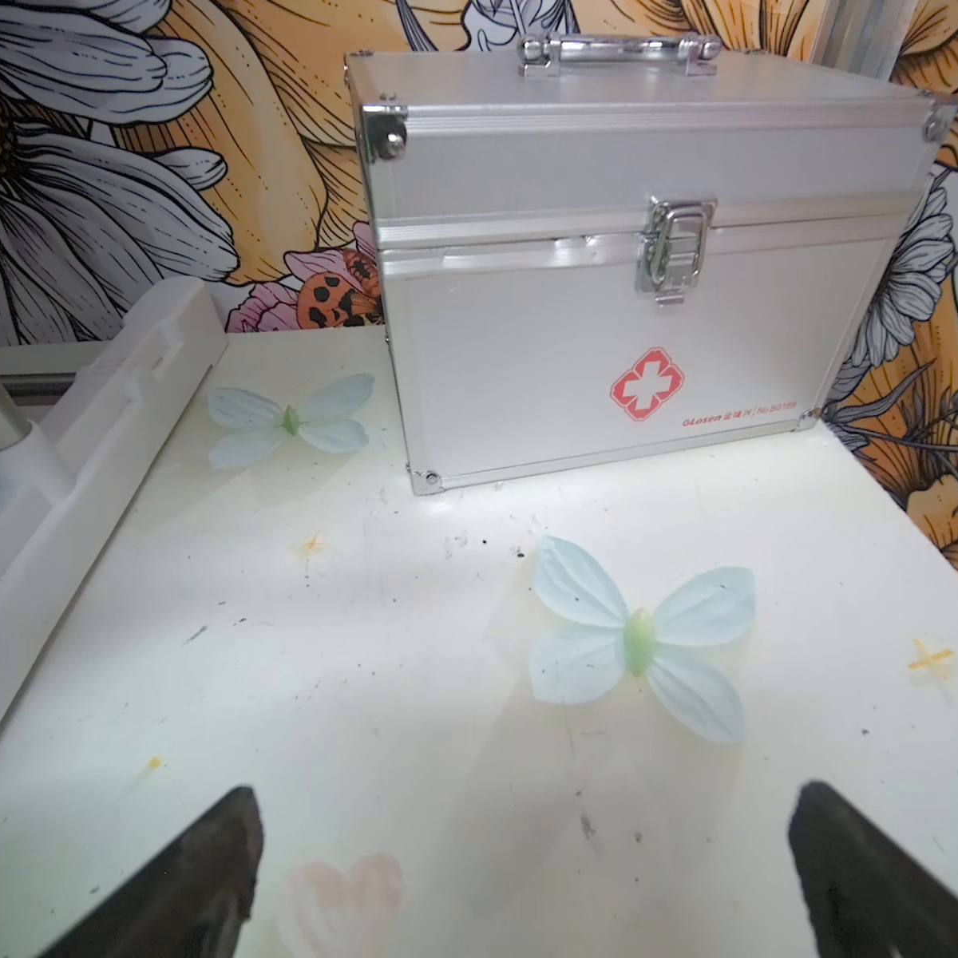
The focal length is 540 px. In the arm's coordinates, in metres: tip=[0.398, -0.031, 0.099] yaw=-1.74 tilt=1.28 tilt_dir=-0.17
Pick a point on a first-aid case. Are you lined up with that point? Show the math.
First-aid case: pixel (604, 272)
Going straight down, the gripper lands at: (526, 933)
Offset right in the image ≈ 0.032 m
Offset up in the image ≈ 0.203 m
Image right, in the arm's axes = (cos(yaw), sin(yaw)) = (cos(-1.74), sin(-1.74)) = (-0.168, -0.986)
Image up, in the arm's axes = (-sin(yaw), cos(yaw)) = (0.986, -0.168)
Move = offset right × image right + offset up × image up = 0.032 × (-0.168, -0.986) + 0.203 × (0.986, -0.168) = (0.195, -0.066) m
Target = tip + move = (0.398, -0.031) + (0.195, -0.066) = (0.593, -0.097) m
Length of the move = √(0.195² + (-0.066)²) = 0.206 m
Lined up (within 0.02 m)? 0.206 ≥ 0.02, so no
